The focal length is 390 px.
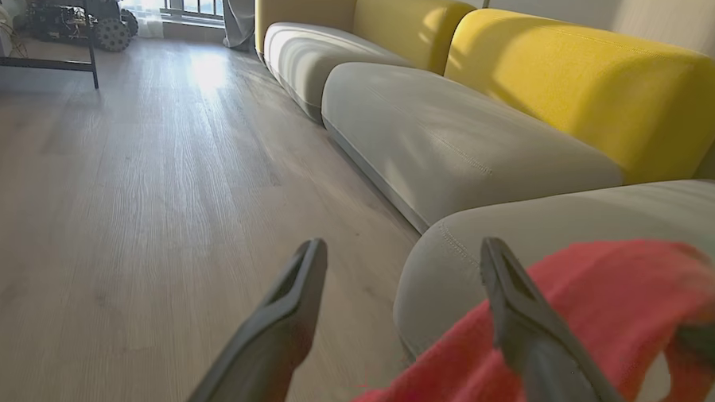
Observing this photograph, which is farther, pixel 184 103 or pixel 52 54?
pixel 52 54

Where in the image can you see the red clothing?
(591,303)

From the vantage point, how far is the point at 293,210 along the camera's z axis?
1.23m

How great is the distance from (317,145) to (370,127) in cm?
45.3

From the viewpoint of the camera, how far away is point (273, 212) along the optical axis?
47.55 inches

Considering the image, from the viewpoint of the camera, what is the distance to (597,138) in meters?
1.09

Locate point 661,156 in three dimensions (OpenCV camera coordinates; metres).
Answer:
(0.858, -0.129, 0.993)

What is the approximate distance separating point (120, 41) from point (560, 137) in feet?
9.12

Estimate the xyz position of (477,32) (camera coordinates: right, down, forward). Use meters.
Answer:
(0.503, -0.714, 1.597)

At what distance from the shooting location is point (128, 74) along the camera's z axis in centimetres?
223.8

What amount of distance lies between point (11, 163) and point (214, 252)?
76.8cm

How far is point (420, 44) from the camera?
6.401ft

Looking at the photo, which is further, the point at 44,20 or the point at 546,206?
the point at 44,20

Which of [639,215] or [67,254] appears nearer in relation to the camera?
[639,215]

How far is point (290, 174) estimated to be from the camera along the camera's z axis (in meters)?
1.44

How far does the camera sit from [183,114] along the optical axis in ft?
5.97

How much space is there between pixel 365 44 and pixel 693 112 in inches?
59.86

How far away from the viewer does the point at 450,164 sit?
939 millimetres
